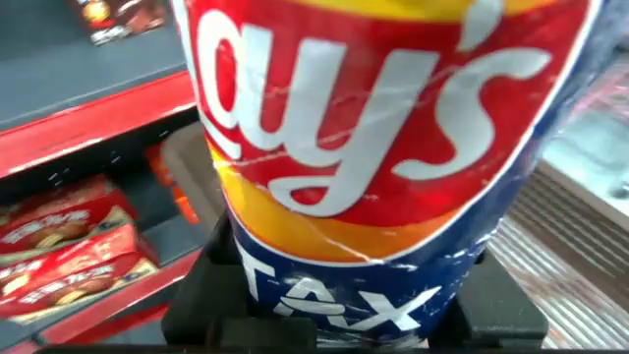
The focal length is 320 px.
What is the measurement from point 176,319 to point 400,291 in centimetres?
4.8

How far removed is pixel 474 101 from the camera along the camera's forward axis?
40mm

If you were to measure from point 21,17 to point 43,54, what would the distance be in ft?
0.266

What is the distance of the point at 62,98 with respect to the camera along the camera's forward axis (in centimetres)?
36.4

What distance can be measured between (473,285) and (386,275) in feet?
0.107

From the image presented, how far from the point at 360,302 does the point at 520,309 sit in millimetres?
39

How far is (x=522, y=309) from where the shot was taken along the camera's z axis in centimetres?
7.5

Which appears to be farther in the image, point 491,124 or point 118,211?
point 118,211

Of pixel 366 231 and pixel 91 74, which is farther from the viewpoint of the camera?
pixel 91 74

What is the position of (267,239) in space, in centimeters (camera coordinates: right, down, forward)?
(-0.8, 1.2, 6.0)

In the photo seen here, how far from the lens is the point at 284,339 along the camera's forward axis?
0.067 meters

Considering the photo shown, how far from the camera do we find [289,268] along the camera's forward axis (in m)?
0.063

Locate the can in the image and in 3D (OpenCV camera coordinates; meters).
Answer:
(393, 147), at (0.011, -0.004, 0.044)

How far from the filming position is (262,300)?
0.074m

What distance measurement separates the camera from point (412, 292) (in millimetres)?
65

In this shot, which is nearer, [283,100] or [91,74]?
[283,100]

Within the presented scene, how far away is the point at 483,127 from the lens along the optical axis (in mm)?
42

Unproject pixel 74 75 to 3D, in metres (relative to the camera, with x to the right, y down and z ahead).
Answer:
(-0.282, -0.120, 0.386)
